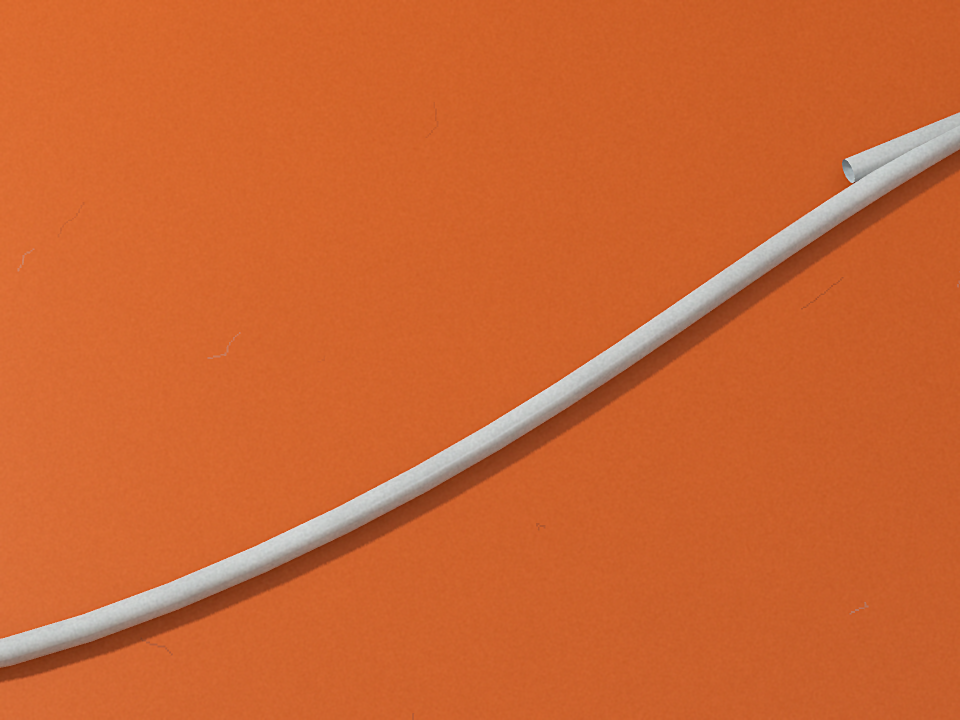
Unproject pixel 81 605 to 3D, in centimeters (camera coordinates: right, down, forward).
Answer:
(-9.1, 5.6, 52.2)

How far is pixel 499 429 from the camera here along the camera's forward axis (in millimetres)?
534

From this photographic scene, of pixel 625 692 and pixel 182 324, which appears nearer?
pixel 625 692

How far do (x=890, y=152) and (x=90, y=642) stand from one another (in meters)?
0.226

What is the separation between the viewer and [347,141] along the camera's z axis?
57.1 cm

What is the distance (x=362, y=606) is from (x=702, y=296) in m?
0.110

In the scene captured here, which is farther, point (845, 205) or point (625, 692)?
point (845, 205)

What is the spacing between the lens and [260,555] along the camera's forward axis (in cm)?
52.1

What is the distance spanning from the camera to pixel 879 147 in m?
0.566

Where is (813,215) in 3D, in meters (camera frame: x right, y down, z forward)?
(0.081, -0.035, 0.558)

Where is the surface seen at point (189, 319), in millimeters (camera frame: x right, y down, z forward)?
(-70, -10, 551)

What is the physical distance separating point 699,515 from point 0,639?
0.530 ft

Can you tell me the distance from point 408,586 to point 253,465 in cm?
4.7

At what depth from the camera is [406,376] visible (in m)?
0.546

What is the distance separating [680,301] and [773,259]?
25 millimetres

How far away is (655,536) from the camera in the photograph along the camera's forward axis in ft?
1.741

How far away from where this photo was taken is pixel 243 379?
0.545 m

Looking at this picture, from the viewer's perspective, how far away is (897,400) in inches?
21.47

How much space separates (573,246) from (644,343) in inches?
1.31

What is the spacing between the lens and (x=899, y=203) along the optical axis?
1.858 feet

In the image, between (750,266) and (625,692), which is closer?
(625,692)
